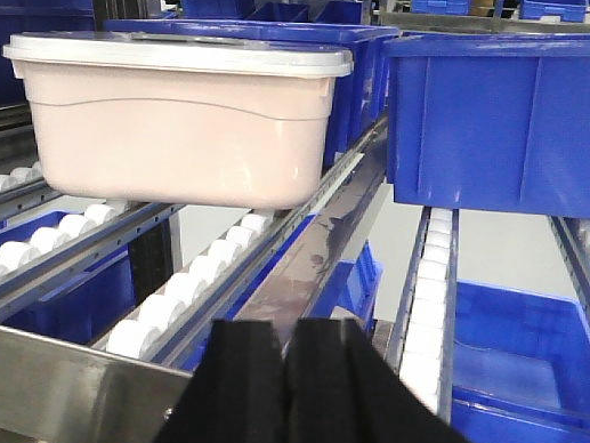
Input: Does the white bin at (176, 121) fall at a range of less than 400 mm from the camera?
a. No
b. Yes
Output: a. No
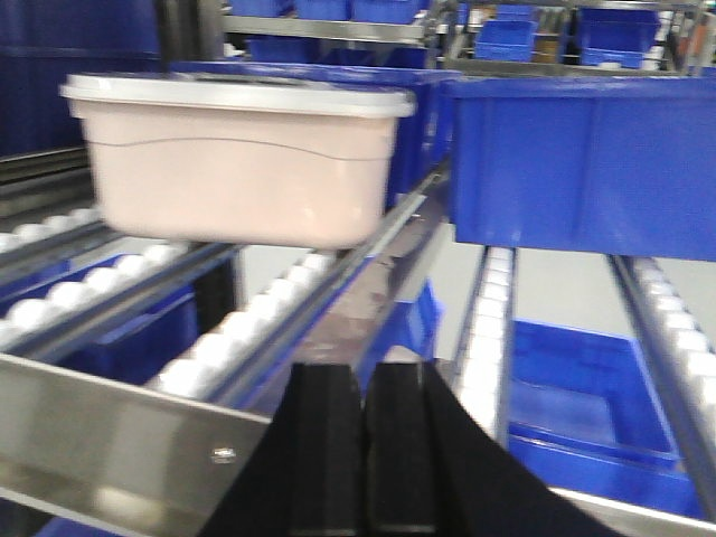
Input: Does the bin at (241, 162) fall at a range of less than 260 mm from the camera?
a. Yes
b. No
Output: b. No
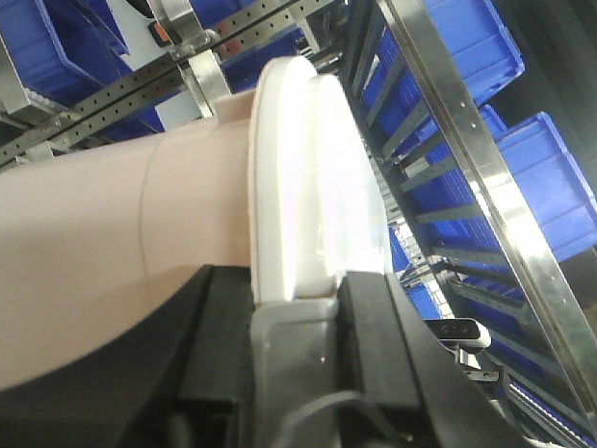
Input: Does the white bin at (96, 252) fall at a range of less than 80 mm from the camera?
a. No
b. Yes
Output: a. No
